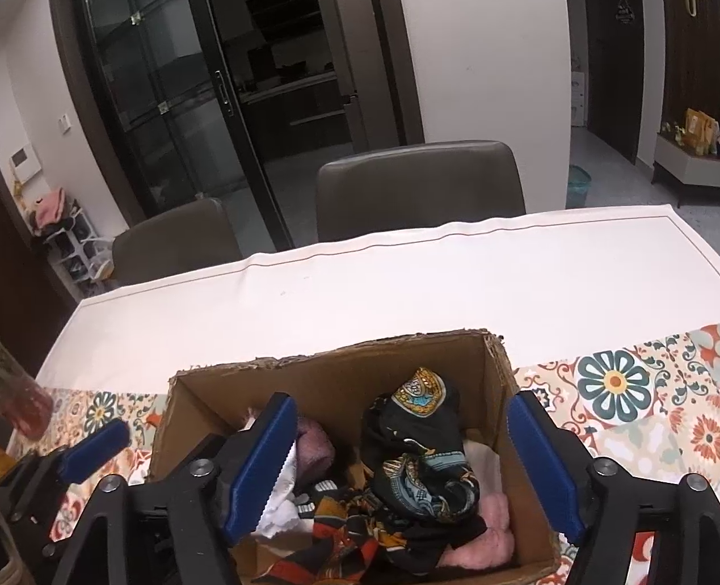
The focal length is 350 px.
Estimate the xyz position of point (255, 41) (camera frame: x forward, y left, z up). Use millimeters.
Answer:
(2788, 1154, 2541)

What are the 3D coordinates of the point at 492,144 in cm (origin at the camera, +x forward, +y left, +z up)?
(55.0, -22.8, 26.6)

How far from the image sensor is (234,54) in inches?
112.58

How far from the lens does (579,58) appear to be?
7.692 feet

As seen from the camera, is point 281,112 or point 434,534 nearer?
point 434,534

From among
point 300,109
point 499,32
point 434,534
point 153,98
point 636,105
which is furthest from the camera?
point 300,109

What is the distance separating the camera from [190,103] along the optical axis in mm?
1291

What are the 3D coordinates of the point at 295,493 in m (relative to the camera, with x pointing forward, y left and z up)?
(0.251, 0.058, -0.163)

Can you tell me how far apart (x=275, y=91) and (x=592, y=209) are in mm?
3207

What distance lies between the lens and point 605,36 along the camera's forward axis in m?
1.84

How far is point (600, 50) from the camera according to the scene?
2009mm

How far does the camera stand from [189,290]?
63.4cm

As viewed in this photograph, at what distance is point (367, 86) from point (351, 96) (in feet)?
0.36

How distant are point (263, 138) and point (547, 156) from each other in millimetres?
2901

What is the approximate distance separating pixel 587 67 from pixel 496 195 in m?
3.33

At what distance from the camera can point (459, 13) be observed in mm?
886

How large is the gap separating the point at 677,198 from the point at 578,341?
7.793 feet

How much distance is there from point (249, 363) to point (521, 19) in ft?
4.40

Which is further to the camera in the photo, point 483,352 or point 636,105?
point 636,105

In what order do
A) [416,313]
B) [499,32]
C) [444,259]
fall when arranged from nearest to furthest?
1. [416,313]
2. [444,259]
3. [499,32]

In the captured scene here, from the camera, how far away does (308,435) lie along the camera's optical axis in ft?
0.85

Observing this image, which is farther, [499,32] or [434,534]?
[499,32]

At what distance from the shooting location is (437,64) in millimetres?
1038
